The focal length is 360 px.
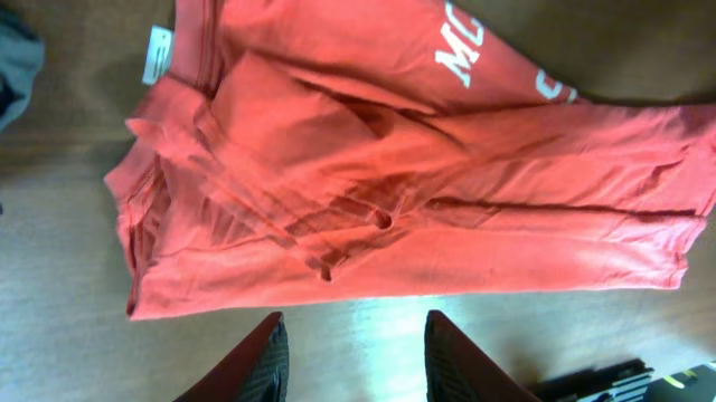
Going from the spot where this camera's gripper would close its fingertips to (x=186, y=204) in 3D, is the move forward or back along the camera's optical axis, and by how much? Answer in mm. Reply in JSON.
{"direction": "forward", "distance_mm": 138}

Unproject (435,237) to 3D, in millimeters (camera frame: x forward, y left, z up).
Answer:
(336, -70, -33)

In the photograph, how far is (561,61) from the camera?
324 millimetres

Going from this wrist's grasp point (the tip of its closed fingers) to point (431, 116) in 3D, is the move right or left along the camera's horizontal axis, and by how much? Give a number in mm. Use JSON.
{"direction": "right", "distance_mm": 58}

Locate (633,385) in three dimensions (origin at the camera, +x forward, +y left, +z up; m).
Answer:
(0.544, -0.415, -0.279)

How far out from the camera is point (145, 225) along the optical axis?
235mm

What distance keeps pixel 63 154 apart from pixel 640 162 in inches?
21.00

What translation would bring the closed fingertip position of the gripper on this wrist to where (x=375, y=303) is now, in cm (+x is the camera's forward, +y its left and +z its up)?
(24.8, -1.6, -6.2)

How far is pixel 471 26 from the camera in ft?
0.902

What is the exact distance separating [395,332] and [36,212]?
11.92 inches

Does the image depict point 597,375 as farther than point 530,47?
Yes

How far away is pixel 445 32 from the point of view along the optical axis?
27.2 centimetres

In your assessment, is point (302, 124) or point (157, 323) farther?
point (157, 323)

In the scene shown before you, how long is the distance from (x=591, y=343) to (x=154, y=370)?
0.542m

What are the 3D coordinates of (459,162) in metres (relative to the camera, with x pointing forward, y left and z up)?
(0.314, -0.086, 0.034)

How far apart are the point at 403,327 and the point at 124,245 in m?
0.257

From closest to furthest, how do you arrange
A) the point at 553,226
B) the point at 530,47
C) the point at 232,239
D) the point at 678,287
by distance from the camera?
the point at 232,239, the point at 530,47, the point at 553,226, the point at 678,287

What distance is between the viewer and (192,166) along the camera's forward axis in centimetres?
23.5

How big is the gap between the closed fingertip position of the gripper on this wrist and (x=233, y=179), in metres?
0.179

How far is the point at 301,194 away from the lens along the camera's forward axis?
27.1 centimetres

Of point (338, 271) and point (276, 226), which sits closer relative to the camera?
point (276, 226)

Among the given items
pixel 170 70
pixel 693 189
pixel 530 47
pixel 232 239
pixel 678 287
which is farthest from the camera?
pixel 678 287

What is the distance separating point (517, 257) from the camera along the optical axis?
0.385 meters

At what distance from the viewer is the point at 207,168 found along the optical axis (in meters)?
0.238

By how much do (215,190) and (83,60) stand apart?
0.337 feet

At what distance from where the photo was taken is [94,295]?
0.250 metres

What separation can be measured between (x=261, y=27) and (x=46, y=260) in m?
0.204
